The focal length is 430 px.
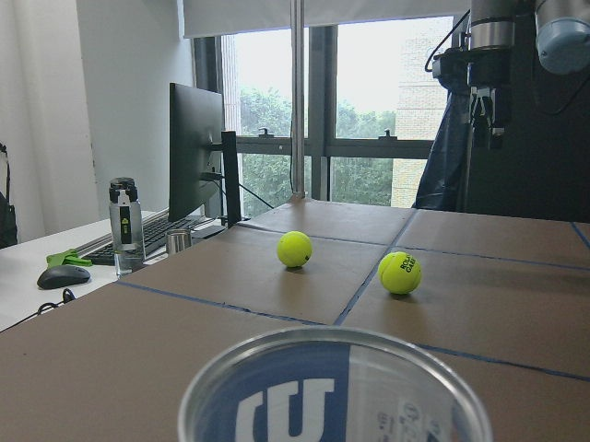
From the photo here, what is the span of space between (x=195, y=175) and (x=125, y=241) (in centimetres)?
25.8

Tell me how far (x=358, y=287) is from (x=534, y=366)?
0.941 ft

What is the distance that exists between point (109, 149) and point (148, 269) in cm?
177.9

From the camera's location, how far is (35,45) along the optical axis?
7.173 feet

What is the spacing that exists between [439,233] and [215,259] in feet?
1.768

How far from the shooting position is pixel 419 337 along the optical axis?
1.823 feet

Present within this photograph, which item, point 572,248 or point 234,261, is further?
point 572,248

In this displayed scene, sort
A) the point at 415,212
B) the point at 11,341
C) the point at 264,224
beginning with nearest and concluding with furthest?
the point at 11,341 → the point at 264,224 → the point at 415,212

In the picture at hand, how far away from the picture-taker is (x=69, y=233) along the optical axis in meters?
1.396

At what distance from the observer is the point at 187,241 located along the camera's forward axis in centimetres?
98.7

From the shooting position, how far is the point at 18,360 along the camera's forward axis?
0.501 meters

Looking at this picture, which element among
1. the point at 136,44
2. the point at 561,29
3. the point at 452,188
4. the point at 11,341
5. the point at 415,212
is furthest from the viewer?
the point at 136,44

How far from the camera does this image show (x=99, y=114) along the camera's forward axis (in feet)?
7.440

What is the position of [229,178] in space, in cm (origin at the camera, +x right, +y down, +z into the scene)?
(-19.0, -13.0, 122.7)

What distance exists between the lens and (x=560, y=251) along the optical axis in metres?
0.897

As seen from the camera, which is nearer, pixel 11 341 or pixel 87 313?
pixel 11 341

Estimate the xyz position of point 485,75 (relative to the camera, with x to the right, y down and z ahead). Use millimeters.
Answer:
(304, -237, 686)

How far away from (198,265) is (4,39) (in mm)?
2119

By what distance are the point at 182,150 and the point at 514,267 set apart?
0.756m

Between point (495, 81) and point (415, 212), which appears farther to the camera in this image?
point (415, 212)

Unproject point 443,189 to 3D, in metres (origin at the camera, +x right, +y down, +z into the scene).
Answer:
(0.806, -0.187, 2.330)

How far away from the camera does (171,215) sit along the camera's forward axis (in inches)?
39.12

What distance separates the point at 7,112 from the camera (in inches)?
87.99
